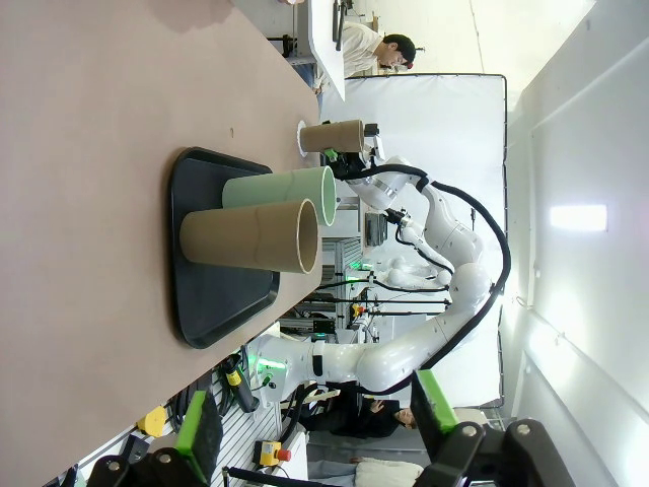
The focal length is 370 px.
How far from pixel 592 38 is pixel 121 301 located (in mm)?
3551

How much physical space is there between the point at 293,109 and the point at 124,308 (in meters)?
0.677

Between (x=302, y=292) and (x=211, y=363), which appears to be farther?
(x=302, y=292)

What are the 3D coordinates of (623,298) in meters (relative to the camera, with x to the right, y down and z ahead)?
(2.199, 0.339, 1.990)

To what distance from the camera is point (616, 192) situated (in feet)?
6.883

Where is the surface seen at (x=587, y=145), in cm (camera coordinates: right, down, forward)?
(228.7, -90.1, 244.6)

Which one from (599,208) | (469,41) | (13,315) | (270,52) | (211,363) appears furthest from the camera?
(469,41)

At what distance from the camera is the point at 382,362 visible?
2.814 ft

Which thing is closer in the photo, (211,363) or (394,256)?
(211,363)

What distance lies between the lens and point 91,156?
283 mm

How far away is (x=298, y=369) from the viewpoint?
93.7 cm

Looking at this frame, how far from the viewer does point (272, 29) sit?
96.66 inches

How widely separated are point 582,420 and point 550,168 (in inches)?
94.02

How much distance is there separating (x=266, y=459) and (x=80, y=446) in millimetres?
775

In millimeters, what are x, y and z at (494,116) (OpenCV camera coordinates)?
(1471, -1133, 2698)

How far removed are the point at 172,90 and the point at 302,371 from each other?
0.759m

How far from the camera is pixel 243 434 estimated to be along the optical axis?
2.910 feet

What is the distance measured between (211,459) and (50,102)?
0.290 m

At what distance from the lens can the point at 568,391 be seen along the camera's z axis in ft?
8.276

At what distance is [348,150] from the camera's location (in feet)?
2.968

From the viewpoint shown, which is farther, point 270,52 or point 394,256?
point 394,256

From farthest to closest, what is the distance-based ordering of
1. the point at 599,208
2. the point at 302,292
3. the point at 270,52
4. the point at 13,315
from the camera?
the point at 599,208 > the point at 302,292 > the point at 270,52 > the point at 13,315

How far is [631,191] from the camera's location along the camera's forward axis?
1.906m
